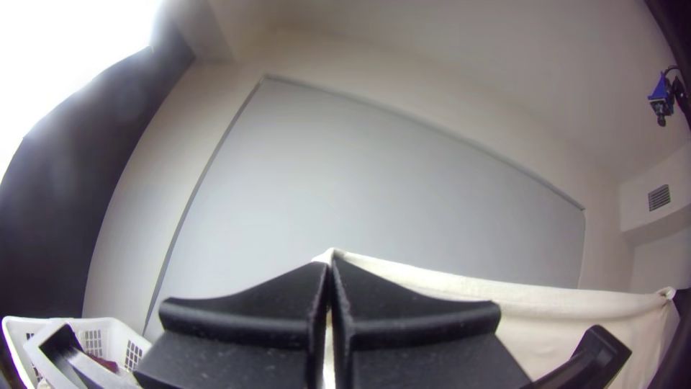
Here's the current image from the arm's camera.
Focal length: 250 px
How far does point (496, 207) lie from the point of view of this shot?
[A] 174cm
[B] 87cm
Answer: [B] 87cm
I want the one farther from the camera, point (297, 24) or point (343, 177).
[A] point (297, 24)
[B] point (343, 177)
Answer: [A] point (297, 24)
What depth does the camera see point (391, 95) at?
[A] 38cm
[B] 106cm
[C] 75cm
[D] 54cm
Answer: [B] 106cm
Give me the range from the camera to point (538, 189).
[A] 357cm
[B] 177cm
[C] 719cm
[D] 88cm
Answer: [D] 88cm
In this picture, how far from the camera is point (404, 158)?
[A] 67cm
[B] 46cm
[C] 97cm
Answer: [C] 97cm
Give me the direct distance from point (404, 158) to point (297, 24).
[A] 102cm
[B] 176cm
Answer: [A] 102cm
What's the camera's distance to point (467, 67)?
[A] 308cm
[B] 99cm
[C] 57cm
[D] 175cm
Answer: [B] 99cm
